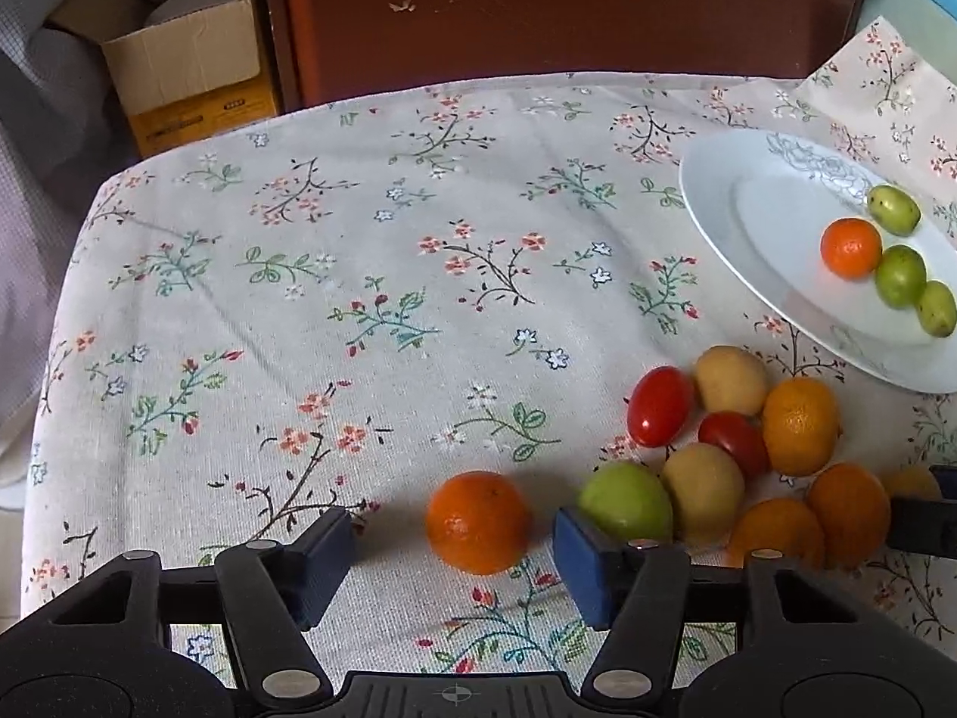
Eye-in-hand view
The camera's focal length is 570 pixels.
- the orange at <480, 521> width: 2.9 cm
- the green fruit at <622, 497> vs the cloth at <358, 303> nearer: the green fruit
